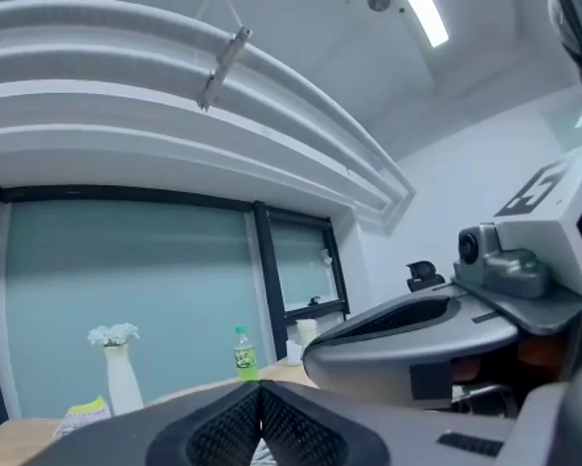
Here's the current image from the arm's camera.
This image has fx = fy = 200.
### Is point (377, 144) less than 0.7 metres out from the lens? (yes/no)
No.

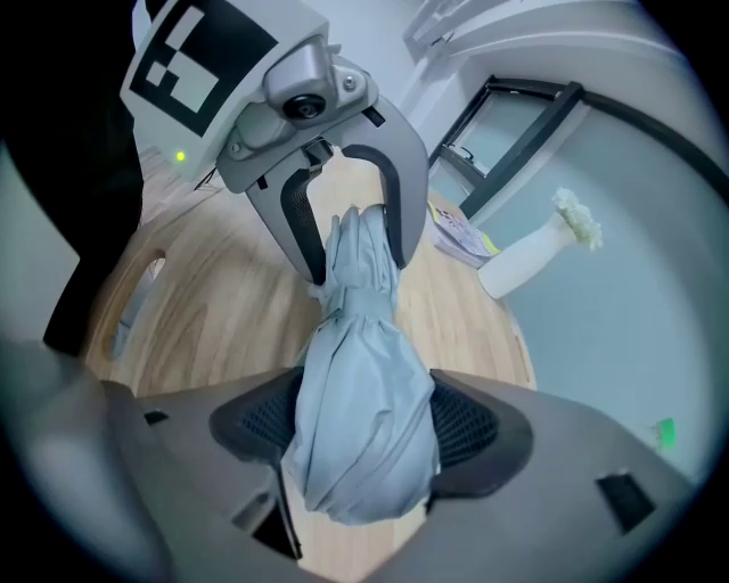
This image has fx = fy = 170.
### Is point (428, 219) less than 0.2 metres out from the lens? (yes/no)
No.

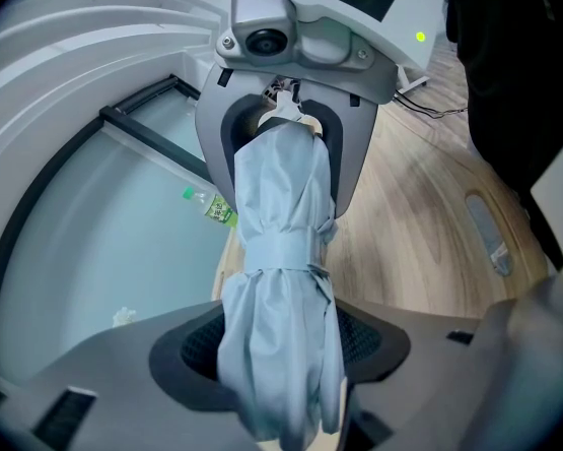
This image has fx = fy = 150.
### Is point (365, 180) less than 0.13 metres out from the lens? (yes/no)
No.

